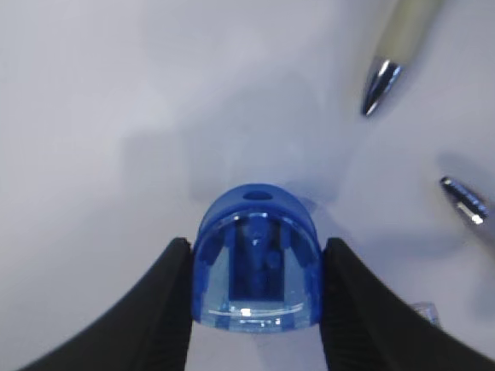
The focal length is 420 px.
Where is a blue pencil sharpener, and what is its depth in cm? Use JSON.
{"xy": [258, 254], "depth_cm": 10.9}
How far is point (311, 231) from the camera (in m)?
0.108
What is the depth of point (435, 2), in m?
0.116
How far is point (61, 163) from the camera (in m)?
0.138
